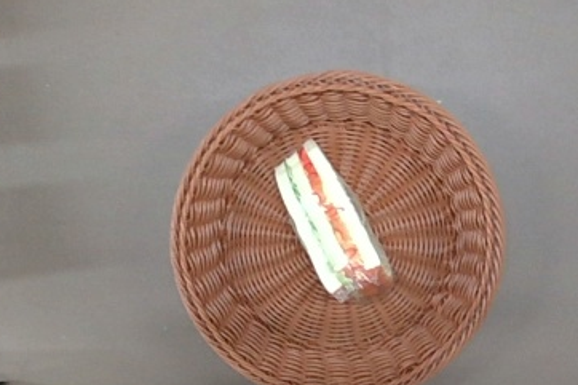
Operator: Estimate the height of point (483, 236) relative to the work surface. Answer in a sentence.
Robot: It's 49 millimeters up.
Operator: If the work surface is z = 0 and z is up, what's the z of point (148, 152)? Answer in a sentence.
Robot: It's 0 millimeters up.
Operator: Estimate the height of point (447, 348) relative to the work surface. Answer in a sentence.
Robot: Its height is 52 millimeters.
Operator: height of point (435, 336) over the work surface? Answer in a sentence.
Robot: Its height is 35 millimeters.
